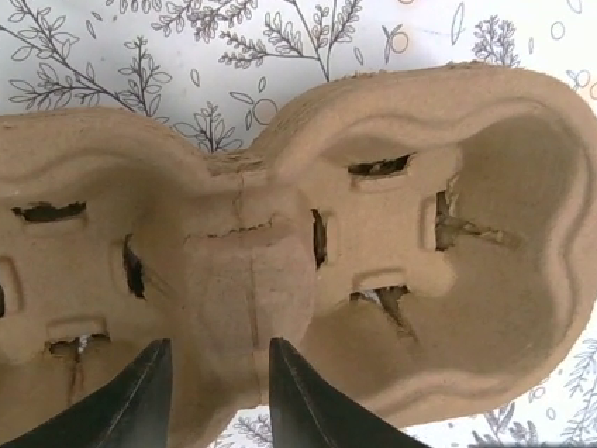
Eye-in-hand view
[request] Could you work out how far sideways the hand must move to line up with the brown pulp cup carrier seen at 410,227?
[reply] Right by 6.5 centimetres
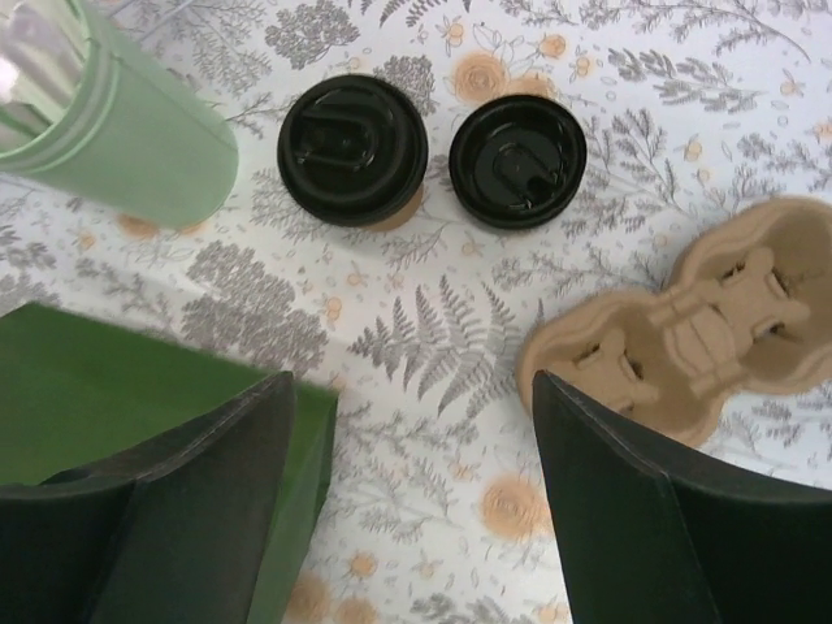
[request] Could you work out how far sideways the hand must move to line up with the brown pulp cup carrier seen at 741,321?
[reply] Right by 21.4 centimetres
